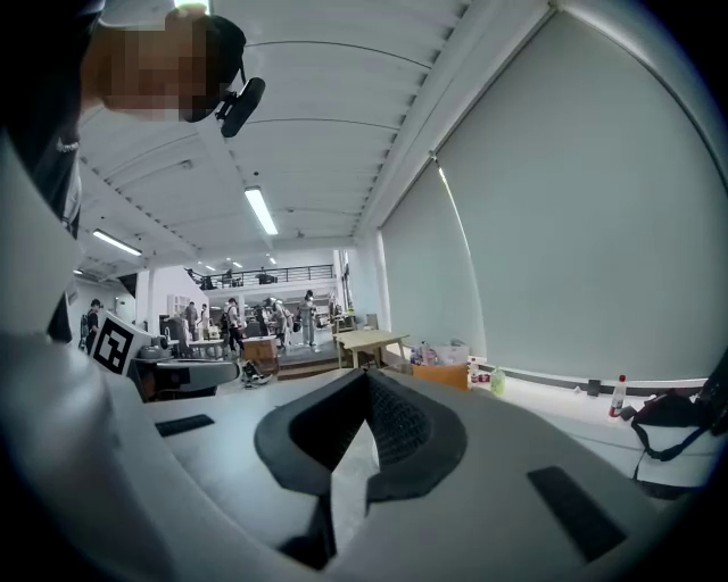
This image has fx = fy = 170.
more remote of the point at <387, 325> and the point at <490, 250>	The point at <387, 325>.
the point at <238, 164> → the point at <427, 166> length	2.14 m.
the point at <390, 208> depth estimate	2.43 m.
